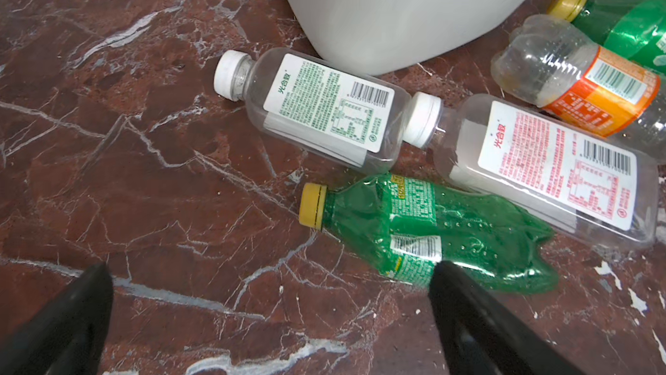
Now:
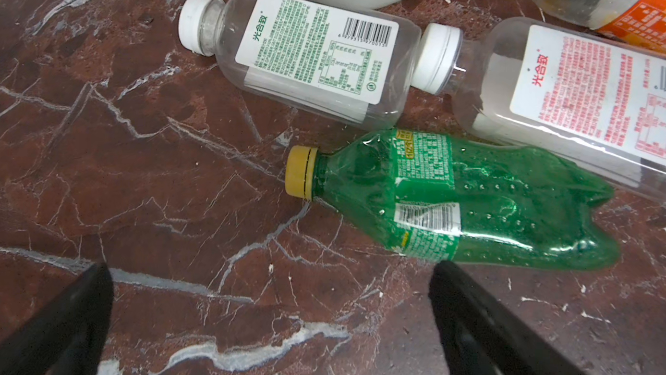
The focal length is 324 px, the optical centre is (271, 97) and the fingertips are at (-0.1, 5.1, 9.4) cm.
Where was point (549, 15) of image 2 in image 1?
[507, 93]
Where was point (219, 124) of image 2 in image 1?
[239, 160]
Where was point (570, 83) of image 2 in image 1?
[521, 147]
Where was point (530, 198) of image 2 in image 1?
[493, 234]
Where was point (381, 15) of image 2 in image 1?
[380, 81]
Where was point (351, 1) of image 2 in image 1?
[357, 68]
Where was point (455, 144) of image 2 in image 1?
[437, 189]
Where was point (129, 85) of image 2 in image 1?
[160, 120]
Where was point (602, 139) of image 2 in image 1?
[545, 191]
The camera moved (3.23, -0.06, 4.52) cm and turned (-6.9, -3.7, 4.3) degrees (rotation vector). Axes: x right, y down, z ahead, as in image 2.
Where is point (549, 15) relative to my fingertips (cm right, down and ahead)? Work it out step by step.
In image 1: (507, 93)
Lens distortion: small, but non-square pixels can throw off triangulation
Depth by eye ~ 22.8 cm
Right of the camera ~ 19.6 cm
Down from the camera ~ -5.4 cm
Offset = (right, down, depth) - fingertips = (19.6, -5.4, 22.8) - (-0.1, 5.1, 9.4) = (19.7, -10.5, 13.4) cm
If I closed now, would that point be between the fingertips? no
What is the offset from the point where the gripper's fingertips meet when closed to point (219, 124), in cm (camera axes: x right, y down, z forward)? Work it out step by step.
In image 1: (239, 160)
Lens distortion: small
Without the rotation = (239, 160) rotated by (6.9, 3.7, -4.3) degrees = (264, 121)
Parallax in x = 264 - 219 = 45 px
Pixels from centre = 264 - 271 = -7 px
Depth = (focal length * move right - pixels from centre * move ahead) / parallax = (324 * 3.23 - (-7) * 4.52) / 45 = (1046.52 - (-31.64)) / 45 = 1078.16 / 45 = 24.0 cm
Right of the camera = (x - centre x) * depth / focal length = (219 - 271) * 24.0 / 324 = -3.9 cm
Down from the camera = (y - centre y) * depth / focal length = (124 - 97) * 24.0 / 324 = 2.0 cm
Offset = (right, down, depth) - fingertips = (-3.9, 2.0, 24.0) - (-0.1, 5.1, 9.4) = (-3.8, -3.1, 14.6) cm
If I closed now, would that point be between the fingertips? no
